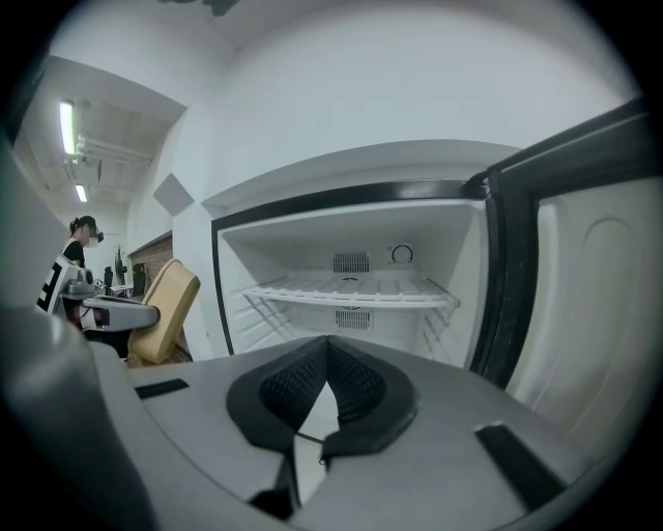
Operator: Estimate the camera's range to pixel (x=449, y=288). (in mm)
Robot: Around 195 mm.
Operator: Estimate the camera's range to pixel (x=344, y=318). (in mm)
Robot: Around 400 mm.
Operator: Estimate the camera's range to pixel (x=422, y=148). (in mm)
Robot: Around 376 mm.
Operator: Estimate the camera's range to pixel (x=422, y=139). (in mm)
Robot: Around 333 mm.
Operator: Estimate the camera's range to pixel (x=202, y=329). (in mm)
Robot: Around 701 mm.
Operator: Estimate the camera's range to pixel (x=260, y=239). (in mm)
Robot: Around 289 mm.
